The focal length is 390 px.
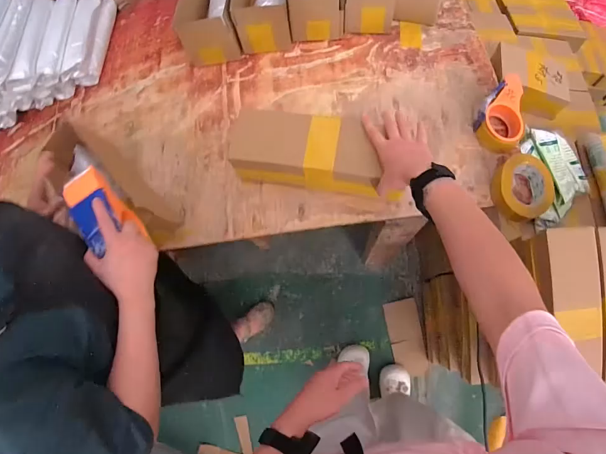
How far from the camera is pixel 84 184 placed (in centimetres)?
47.8

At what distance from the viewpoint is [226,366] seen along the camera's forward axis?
831mm

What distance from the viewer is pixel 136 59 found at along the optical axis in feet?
2.735

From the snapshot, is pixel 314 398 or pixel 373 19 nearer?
pixel 314 398

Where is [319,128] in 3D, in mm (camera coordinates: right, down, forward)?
(27, -159, 611)

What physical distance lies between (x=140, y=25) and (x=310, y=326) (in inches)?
46.12

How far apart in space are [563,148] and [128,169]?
3.188 feet

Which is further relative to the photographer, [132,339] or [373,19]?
[373,19]

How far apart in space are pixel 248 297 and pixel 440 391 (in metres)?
0.827

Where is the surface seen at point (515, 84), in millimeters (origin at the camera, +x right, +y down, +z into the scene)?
(422, -291, 649)

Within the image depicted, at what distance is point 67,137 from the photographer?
637 mm

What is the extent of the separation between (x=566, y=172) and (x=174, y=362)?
37.24 inches

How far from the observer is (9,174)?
0.835 m

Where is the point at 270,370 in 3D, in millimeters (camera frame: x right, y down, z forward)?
(-122, 542, 1386)

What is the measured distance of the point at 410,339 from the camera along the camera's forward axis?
53.57 inches

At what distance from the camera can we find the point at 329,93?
736mm

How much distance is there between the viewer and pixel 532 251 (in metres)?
0.531

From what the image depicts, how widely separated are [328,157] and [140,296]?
348 millimetres

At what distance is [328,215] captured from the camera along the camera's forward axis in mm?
678

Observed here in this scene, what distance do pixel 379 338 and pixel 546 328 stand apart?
46.37 inches
